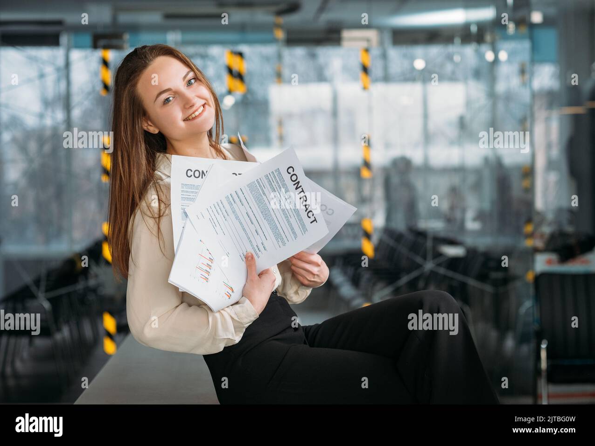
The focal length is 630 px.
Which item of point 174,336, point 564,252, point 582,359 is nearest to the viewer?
point 174,336

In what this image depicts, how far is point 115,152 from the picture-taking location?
133 cm

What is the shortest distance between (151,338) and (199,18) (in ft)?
12.9

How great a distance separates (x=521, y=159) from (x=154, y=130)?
3816 mm

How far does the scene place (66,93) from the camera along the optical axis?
190 inches

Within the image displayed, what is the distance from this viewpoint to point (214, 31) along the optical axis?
15.4ft

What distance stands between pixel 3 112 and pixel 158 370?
155 inches

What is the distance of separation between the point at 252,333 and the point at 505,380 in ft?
8.87

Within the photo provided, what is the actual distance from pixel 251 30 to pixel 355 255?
1.90m

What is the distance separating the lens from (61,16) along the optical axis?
483 cm

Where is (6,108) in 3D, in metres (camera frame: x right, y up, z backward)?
(-2.32, 0.92, -4.99)

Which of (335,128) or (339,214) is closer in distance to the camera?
(339,214)

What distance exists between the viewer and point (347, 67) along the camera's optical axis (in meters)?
4.95

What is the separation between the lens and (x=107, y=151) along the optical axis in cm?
432

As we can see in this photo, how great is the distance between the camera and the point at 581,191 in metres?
5.84

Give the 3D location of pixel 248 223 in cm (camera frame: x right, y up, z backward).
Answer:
(-10, 0, -128)

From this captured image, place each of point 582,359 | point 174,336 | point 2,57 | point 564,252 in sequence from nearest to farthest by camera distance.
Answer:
1. point 174,336
2. point 582,359
3. point 564,252
4. point 2,57

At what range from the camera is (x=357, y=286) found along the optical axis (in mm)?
4763

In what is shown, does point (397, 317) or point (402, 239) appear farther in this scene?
point (402, 239)

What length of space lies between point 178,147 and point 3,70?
4.24 meters

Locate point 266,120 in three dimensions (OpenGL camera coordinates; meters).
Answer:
(-0.24, 0.80, -4.88)

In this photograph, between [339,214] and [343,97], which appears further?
[343,97]

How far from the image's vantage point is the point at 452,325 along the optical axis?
1.20 metres
